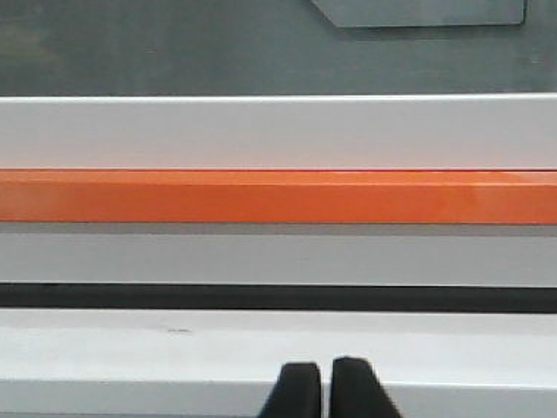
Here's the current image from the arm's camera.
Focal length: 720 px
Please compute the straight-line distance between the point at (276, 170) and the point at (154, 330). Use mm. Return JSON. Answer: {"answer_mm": 106}
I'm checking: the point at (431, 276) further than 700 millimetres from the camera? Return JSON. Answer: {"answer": false}
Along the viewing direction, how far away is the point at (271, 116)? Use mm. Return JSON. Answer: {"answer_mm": 382}
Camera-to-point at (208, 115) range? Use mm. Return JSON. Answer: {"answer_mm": 386}
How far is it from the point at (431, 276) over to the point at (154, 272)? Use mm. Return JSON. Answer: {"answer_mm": 154}
